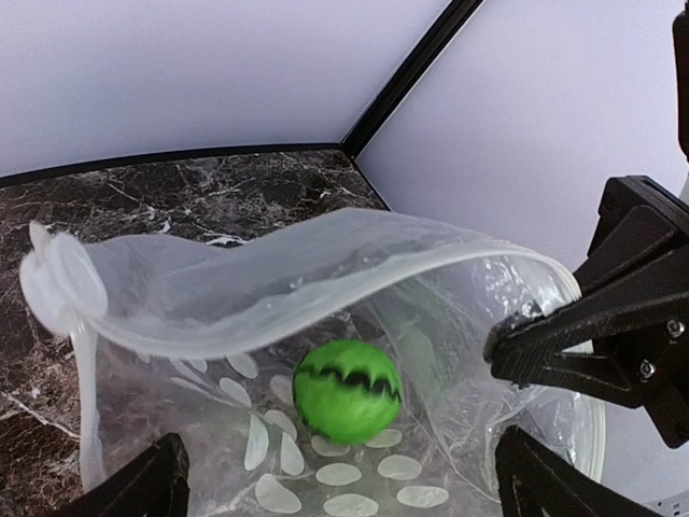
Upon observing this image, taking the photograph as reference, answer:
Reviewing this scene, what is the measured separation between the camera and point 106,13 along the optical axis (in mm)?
243

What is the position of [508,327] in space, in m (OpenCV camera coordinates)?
(0.050, 0.020, 0.097)

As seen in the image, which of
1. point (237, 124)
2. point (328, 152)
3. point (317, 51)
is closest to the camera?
point (317, 51)

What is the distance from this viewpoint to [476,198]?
584 mm

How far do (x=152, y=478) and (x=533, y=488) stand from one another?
9.3cm

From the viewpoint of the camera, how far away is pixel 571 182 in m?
0.469

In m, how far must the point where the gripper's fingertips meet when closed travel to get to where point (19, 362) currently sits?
0.289

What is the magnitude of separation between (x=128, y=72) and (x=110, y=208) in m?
0.147

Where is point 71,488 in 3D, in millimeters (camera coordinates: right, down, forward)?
(-197, 171, 189)

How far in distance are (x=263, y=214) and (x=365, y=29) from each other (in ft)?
1.009

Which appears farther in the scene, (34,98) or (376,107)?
(376,107)

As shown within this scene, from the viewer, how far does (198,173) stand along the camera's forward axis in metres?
0.437

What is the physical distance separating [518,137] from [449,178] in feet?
0.469

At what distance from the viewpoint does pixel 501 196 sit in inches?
21.79

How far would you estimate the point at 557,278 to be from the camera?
9.0cm

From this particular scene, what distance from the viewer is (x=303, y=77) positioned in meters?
0.484

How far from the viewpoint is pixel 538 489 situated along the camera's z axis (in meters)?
0.067

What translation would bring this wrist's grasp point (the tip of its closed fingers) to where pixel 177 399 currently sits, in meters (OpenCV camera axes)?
(-0.132, 0.060, 0.177)

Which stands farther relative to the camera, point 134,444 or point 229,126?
point 229,126

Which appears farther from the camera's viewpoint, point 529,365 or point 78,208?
point 78,208

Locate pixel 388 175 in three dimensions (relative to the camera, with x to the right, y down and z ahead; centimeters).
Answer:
(10.1, -16.2, 69.3)

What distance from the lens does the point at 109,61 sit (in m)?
0.289

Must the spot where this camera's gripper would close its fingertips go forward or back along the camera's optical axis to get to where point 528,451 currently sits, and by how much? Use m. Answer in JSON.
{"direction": "back", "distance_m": 0.018}

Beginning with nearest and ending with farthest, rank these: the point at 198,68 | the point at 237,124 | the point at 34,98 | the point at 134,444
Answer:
1. the point at 134,444
2. the point at 34,98
3. the point at 198,68
4. the point at 237,124

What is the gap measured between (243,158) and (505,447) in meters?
0.489

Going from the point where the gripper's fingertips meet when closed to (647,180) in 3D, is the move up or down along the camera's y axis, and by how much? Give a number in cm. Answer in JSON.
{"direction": "up", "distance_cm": 8.9}
